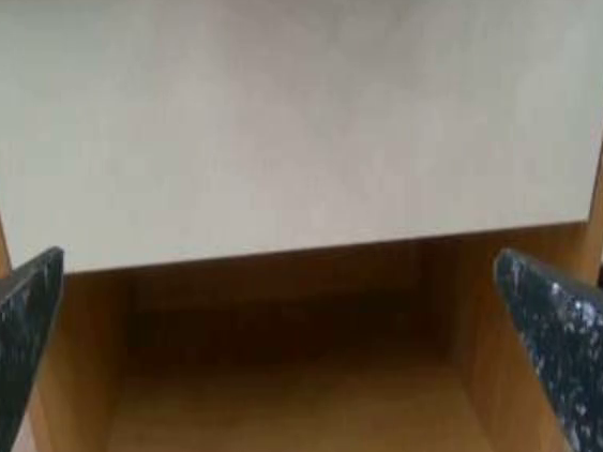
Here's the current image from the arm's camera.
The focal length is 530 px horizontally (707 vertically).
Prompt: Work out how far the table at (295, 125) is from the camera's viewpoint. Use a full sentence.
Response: The range from the camera to the table at (295, 125) is 0.293 m.

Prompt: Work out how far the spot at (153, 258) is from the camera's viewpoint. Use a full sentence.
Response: The range from the camera to the spot at (153, 258) is 0.311 m.

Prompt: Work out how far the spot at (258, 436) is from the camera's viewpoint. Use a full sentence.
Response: The range from the camera to the spot at (258, 436) is 0.505 m.

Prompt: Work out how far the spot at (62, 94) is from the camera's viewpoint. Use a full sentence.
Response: The range from the camera to the spot at (62, 94) is 0.269 m.

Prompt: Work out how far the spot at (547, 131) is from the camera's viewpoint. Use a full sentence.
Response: The range from the camera to the spot at (547, 131) is 0.312 m.

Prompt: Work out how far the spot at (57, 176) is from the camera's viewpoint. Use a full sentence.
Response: The range from the camera to the spot at (57, 176) is 0.284 m.

